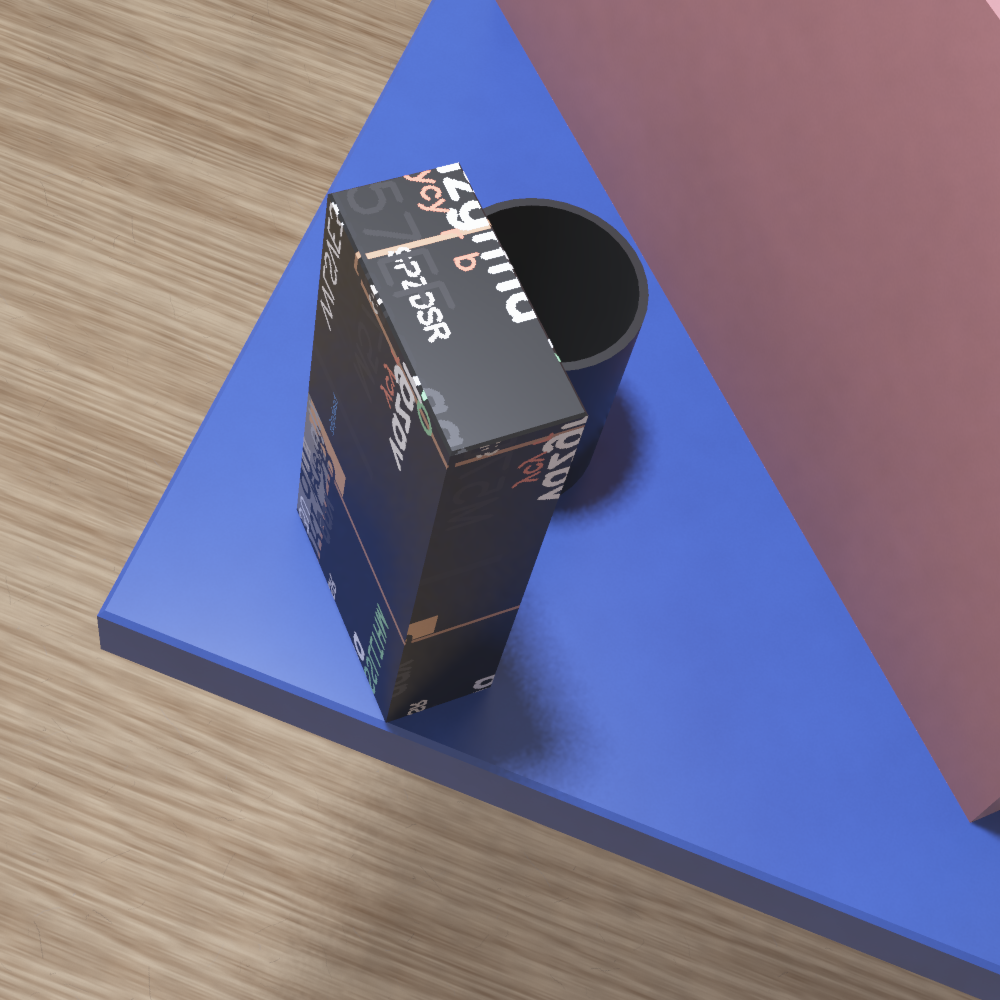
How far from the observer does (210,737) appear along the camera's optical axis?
1539 mm

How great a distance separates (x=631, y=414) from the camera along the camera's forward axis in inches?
25.00

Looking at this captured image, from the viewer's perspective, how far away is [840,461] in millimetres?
582

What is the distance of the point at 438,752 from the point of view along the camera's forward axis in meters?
0.563

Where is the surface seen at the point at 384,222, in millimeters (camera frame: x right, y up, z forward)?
(-29, 71, 448)

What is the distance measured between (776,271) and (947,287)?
0.305 feet

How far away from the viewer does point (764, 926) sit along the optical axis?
5.018 feet

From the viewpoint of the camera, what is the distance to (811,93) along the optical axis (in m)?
0.532

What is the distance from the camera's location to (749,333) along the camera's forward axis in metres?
0.613

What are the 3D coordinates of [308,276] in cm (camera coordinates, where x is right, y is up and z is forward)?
(-7.0, 8.2, 64.4)

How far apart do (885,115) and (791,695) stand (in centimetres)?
19.6

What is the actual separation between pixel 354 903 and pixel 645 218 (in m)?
0.956

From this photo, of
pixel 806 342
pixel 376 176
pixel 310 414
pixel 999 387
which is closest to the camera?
pixel 999 387

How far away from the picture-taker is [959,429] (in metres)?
0.514

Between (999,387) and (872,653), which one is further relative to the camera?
(872,653)

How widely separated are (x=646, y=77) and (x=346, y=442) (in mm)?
204

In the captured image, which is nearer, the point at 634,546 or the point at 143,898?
the point at 634,546
